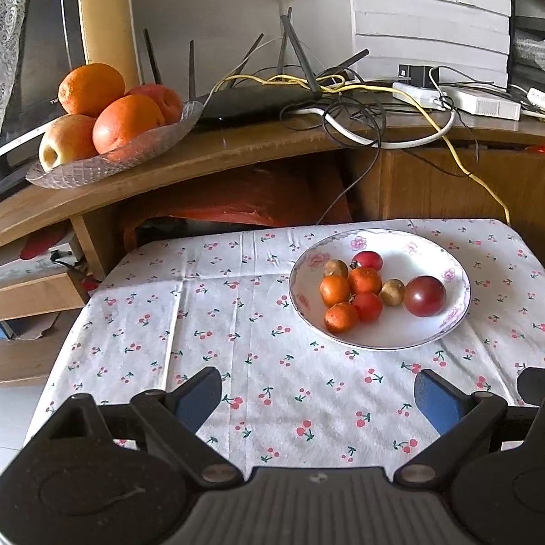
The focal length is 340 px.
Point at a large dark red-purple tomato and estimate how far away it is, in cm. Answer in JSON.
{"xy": [424, 296], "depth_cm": 30.1}
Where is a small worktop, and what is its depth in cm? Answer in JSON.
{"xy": [297, 387], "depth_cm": 27.9}
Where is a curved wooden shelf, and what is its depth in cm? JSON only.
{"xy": [243, 156], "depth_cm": 34.1}
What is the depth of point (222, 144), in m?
0.35
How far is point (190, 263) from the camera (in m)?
0.41
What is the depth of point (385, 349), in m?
0.26
